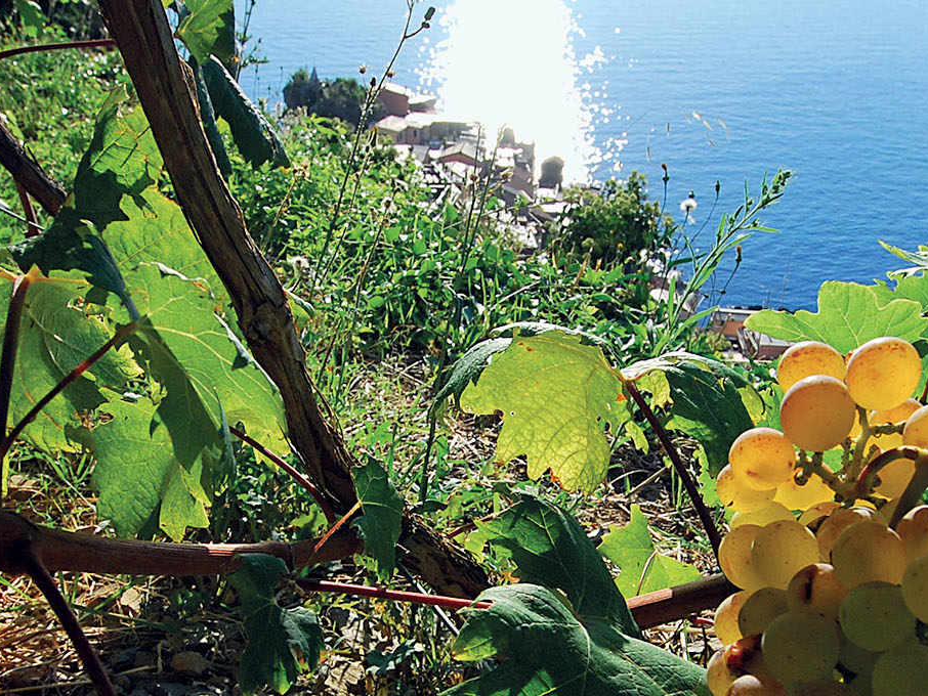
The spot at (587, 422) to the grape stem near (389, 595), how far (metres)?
About 0.136 m.
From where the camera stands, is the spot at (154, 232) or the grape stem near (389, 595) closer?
The grape stem near (389, 595).
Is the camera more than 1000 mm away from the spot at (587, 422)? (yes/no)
No.
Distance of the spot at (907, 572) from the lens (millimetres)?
About 226 mm.
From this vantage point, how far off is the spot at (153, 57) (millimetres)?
About 311 mm.
